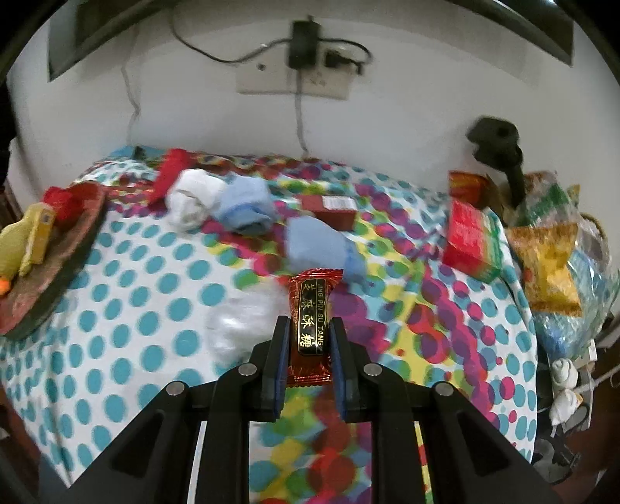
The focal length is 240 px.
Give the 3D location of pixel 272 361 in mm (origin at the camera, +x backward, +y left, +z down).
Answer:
(-82, 14, 36)

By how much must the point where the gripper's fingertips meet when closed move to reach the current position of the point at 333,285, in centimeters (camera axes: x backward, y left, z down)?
(-0.4, -1.2, -2.4)

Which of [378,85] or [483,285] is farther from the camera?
[378,85]

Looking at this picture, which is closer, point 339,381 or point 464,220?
point 339,381

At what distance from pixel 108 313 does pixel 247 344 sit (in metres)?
0.158

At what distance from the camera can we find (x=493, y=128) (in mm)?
204

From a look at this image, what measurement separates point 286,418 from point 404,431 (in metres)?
0.106

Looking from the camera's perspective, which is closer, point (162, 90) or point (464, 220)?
point (464, 220)

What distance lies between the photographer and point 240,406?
0.060 metres

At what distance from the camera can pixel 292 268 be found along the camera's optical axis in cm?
20.1

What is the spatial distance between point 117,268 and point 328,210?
245mm

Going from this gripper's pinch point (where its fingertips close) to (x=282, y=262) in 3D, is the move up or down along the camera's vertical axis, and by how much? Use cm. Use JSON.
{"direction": "up", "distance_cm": 3.7}

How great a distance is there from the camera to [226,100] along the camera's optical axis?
30.7 centimetres

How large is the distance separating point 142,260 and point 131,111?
1.288 feet

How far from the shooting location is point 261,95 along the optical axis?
296 millimetres

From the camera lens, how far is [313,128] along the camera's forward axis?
32.6 centimetres

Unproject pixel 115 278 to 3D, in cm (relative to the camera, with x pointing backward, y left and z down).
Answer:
(-19.6, 21.1, 1.7)

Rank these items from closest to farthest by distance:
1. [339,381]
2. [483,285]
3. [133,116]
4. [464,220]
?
[339,381] < [483,285] < [464,220] < [133,116]

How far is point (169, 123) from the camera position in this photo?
0.344m

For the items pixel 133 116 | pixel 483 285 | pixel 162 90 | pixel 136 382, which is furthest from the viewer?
pixel 133 116

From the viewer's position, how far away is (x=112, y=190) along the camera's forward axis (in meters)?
0.288

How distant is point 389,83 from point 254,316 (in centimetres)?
33.3

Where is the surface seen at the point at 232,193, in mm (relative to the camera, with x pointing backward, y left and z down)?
(-230, 79, -72)

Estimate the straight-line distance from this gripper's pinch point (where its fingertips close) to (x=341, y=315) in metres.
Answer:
0.069

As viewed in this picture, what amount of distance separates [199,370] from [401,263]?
211 mm

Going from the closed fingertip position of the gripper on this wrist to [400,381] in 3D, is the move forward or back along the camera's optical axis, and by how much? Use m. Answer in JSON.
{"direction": "back", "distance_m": 0.059}

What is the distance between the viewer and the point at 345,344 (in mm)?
94
